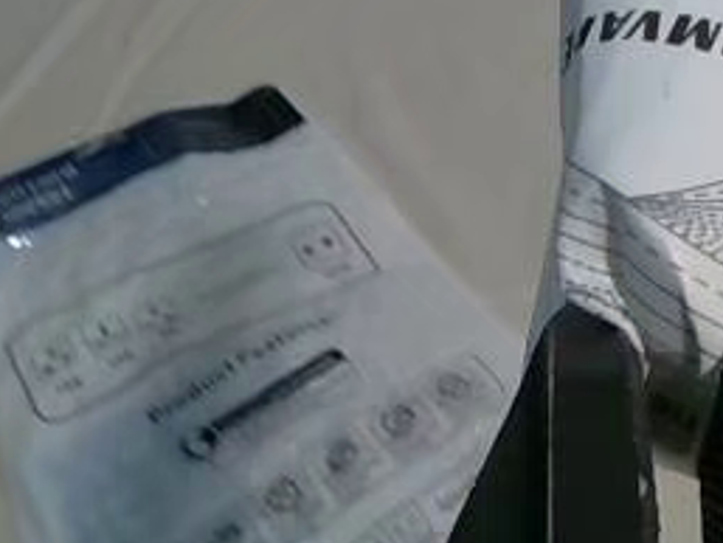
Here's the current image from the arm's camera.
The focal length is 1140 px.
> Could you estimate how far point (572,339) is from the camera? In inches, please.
Roughly 3.6 inches.
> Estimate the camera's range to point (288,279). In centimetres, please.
Maybe 50.3 centimetres.
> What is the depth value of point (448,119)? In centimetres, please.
Its depth is about 56.0 centimetres.
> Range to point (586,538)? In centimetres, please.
The depth is 7.1 centimetres.
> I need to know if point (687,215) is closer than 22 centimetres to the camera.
Yes.
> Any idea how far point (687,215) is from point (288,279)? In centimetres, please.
The distance is about 41.1 centimetres.
